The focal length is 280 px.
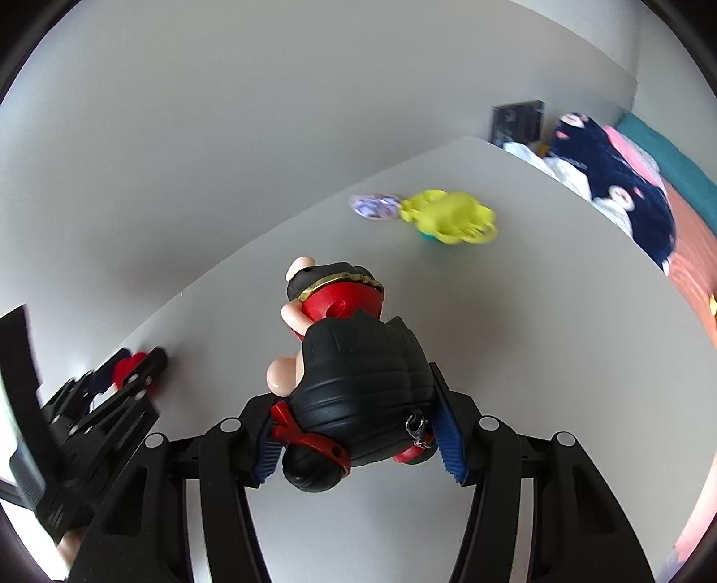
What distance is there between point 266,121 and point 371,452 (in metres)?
0.220

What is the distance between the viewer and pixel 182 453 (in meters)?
0.064

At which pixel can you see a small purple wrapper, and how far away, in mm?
(374, 206), 215 mm

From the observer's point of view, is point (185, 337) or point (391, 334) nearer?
point (391, 334)

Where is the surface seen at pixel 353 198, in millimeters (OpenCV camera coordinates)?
(-5, -89, 222)

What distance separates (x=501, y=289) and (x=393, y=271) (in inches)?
3.14

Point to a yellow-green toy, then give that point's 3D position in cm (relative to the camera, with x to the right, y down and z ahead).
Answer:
(448, 218), at (6.2, -5.9, 17.8)

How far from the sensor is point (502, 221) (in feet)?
0.689

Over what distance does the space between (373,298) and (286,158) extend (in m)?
0.166

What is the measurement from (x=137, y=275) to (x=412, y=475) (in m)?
0.257

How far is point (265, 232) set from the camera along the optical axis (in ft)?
0.791

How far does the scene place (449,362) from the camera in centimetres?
15.7

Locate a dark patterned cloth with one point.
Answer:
[628, 189]

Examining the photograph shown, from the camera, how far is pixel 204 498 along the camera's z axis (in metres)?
0.044

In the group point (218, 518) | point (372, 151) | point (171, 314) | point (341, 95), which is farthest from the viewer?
point (372, 151)

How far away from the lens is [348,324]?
0.092 m

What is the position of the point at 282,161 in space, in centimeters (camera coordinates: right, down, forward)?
(-6.4, -11.9, 20.1)

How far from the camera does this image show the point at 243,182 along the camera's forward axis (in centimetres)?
19.4

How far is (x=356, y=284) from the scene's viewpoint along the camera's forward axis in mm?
106

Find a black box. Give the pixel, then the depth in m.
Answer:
(518, 119), 0.309 m

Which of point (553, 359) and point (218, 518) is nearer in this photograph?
point (218, 518)
